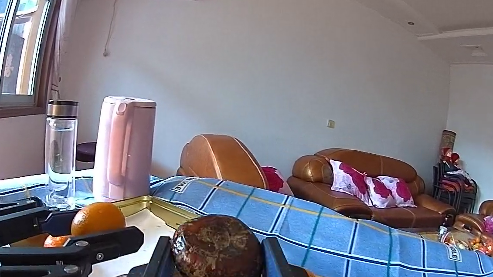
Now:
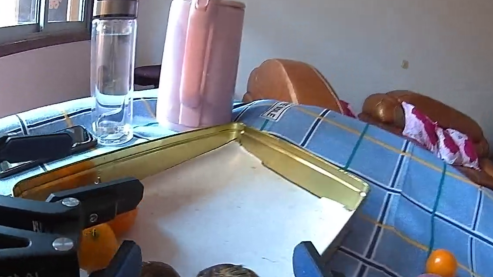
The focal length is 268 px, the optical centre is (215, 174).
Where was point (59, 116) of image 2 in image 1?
[20, 188]
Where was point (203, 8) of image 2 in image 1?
[121, 113]
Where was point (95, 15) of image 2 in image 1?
[48, 113]
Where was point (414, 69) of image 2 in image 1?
[341, 126]
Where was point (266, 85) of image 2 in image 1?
[195, 159]
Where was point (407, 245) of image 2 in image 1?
hidden
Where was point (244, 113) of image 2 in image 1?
[160, 187]
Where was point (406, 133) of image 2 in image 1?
[334, 188]
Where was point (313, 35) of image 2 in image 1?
[241, 108]
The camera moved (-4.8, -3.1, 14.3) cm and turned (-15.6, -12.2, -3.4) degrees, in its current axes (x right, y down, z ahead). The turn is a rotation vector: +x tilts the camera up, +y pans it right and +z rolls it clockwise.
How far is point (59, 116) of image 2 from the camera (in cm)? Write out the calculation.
Match in image 1: (20, 188)
Lens distortion: too large to triangulate
Depth ≈ 38.2 cm
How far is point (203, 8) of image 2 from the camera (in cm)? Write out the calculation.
Match in image 1: (121, 113)
Lens distortion: too large to triangulate
Depth ≈ 29.0 cm
